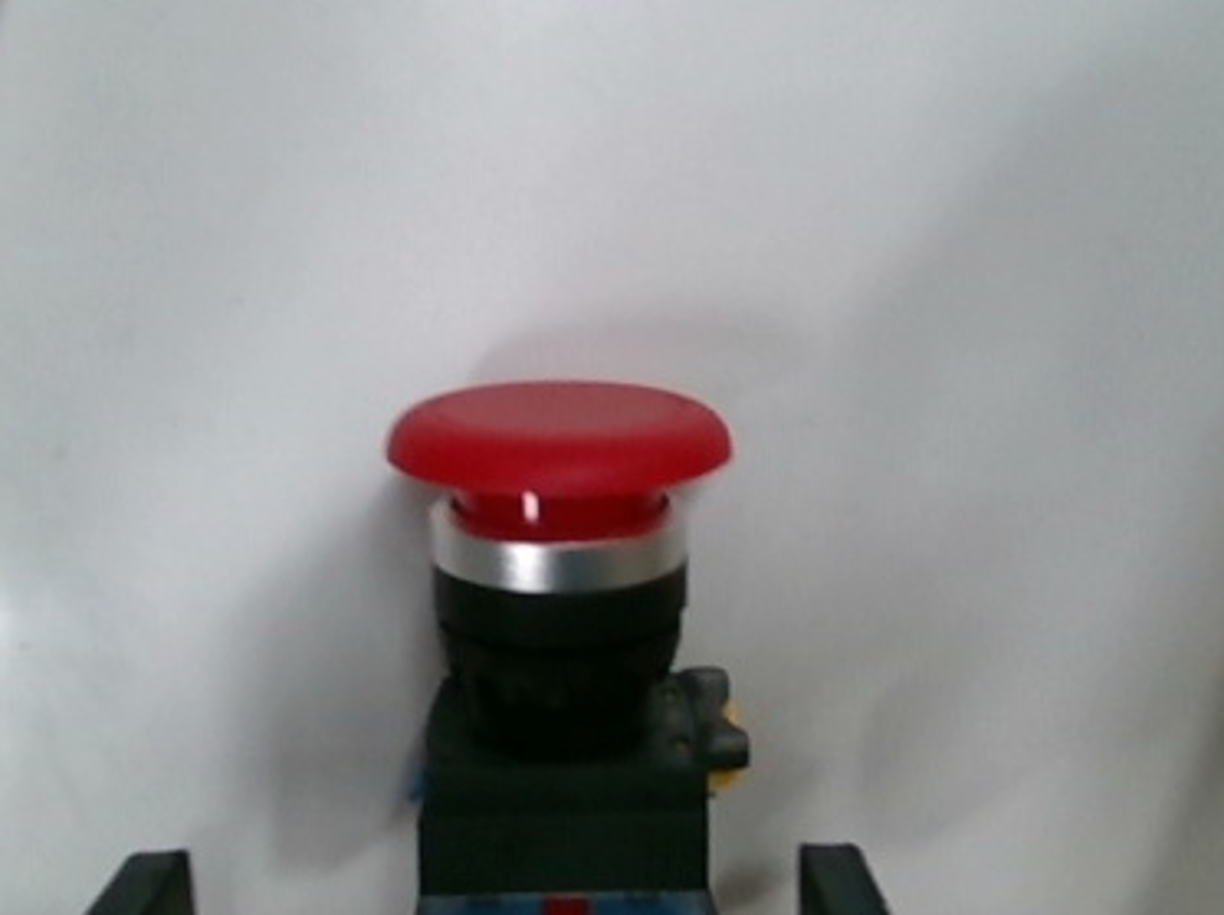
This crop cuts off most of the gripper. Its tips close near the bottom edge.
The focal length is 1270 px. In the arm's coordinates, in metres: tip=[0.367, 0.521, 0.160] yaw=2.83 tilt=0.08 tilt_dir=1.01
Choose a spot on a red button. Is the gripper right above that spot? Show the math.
Red button: pixel (556, 624)
Where the gripper would land: (494, 890)
Error right in the image ≈ 0.009 m
Error up in the image ≈ 0.042 m
Image right, in the arm's axes = (cos(yaw), sin(yaw)) = (cos(2.83), sin(2.83)) = (-0.952, 0.307)
Image up, in the arm's axes = (-sin(yaw), cos(yaw)) = (-0.307, -0.952)
Move = error right × image right + error up × image up = 0.009 × (-0.952, 0.307) + 0.042 × (-0.307, -0.952) = (-0.021, -0.037) m
New position = tip + move = (0.367, 0.521) + (-0.021, -0.037) = (0.346, 0.484) m
Distance to move = √((-0.021)² + (-0.037)²) = 0.043 m
Lined up (within 0.02 m)? 0.043 ≥ 0.02, so no
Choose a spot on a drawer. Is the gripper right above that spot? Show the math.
Drawer: pixel (178, 132)
Where the gripper would land: (494, 890)
Error right in the image ≈ -0.039 m
Error up in the image ≈ 0.097 m
Image right, in the arm's axes = (cos(yaw), sin(yaw)) = (cos(2.83), sin(2.83)) = (-0.952, 0.307)
Image up, in the arm's axes = (-sin(yaw), cos(yaw)) = (-0.307, -0.952)
Move = error right × image right + error up × image up = -0.039 × (-0.952, 0.307) + 0.097 × (-0.307, -0.952) = (0.007, -0.104) m
New position = tip + move = (0.367, 0.521) + (0.007, -0.104) = (0.374, 0.417) m
Distance to move = √(0.007² + (-0.104)²) = 0.104 m
Lined up (within 0.02 m)? 0.104 ≥ 0.02, so no
